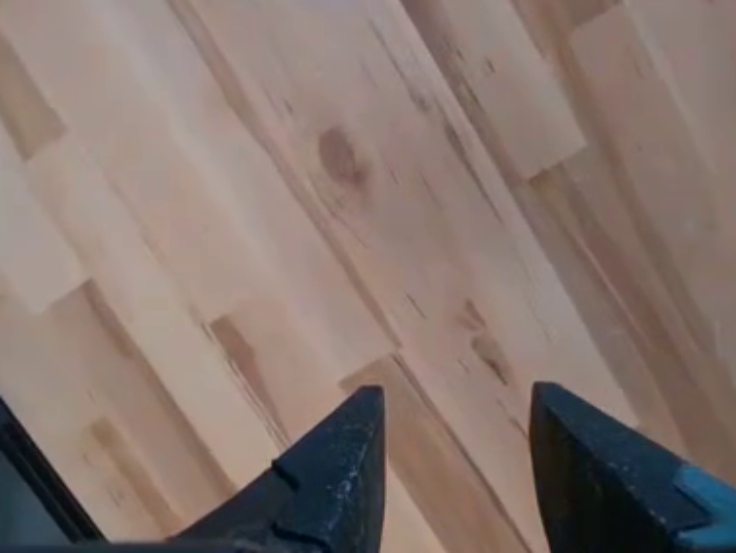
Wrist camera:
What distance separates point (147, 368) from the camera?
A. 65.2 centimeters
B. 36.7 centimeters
B

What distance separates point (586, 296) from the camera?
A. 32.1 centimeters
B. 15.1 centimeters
A

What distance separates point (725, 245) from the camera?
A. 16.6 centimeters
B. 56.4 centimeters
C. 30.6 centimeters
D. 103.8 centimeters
C

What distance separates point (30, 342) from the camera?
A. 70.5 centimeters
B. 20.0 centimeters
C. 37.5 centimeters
C

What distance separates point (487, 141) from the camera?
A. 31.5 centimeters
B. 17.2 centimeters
A

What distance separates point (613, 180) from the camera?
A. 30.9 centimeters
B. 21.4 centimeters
A

